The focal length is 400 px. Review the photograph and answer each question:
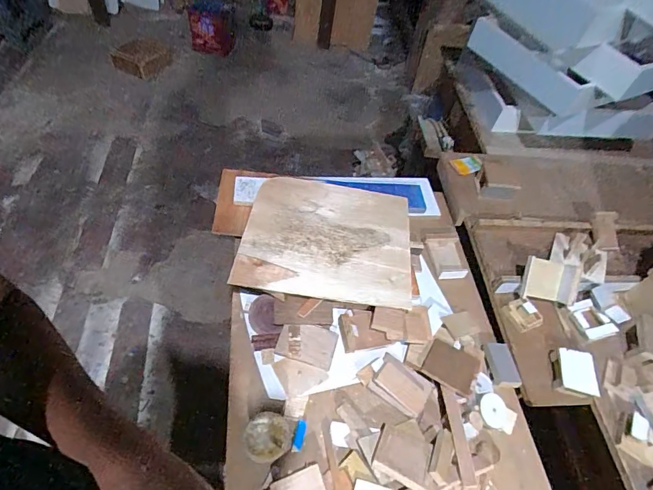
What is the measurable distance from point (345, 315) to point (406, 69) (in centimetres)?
231.0

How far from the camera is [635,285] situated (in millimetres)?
871

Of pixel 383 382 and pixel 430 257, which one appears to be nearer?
pixel 383 382

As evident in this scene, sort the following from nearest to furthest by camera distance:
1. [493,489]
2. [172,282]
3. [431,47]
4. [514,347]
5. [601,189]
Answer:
[493,489] → [514,347] → [601,189] → [172,282] → [431,47]

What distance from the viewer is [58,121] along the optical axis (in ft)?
5.775

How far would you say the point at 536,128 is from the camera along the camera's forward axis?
45.17 inches

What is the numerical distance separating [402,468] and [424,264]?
16.49 inches

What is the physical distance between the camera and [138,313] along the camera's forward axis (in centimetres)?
151.3

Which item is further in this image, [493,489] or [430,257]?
[430,257]

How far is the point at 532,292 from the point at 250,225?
1.938 ft

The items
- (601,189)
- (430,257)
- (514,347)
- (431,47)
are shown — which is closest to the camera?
(514,347)

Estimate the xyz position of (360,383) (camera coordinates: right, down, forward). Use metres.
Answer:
(0.060, 0.246, 0.719)

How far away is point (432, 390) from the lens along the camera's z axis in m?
0.724

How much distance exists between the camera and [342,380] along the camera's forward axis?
0.724 meters

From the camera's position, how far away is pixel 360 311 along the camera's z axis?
0.769 m

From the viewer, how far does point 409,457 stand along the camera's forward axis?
0.621m

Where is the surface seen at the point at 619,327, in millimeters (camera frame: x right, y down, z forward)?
(588, 165, 811)

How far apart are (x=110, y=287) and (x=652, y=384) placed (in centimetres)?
164.0

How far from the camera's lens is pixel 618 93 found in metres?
0.966

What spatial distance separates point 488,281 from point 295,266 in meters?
0.424

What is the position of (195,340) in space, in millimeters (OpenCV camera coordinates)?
(-497, 360, 1532)

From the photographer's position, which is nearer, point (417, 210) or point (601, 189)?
point (417, 210)

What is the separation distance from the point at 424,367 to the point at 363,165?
1.453m
